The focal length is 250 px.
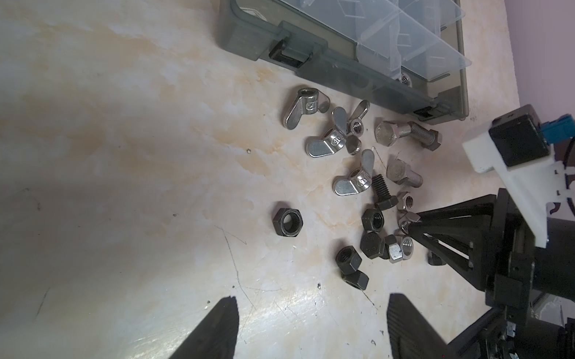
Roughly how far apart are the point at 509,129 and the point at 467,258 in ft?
0.42

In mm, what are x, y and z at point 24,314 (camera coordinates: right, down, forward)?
(-125, 61, 131)

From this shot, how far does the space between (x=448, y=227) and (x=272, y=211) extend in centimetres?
16.5

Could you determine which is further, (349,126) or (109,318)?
(349,126)

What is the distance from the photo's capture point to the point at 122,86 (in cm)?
15.6

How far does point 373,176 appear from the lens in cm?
24.8

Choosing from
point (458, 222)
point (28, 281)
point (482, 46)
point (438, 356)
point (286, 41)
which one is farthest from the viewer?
point (482, 46)

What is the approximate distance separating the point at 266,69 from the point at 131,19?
0.301 feet

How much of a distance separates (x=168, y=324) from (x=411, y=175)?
25.2cm

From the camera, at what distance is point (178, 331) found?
0.525 feet

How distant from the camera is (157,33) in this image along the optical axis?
0.17 m

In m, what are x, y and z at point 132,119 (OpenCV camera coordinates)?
(-0.093, -0.035, 0.157)

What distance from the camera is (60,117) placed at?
0.466ft

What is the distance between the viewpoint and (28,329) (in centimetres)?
13.1

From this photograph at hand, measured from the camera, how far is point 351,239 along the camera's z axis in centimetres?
23.4

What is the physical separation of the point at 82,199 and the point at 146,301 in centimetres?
6.4

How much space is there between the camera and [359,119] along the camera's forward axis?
232mm

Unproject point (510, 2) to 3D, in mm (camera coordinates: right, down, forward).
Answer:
(579, -430, 574)

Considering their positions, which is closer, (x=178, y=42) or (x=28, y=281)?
(x=28, y=281)

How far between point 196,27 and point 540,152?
0.25 m

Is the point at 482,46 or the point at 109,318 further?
the point at 482,46

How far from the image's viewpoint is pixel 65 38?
145 millimetres

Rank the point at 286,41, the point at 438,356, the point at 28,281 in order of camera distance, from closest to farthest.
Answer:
the point at 438,356
the point at 28,281
the point at 286,41
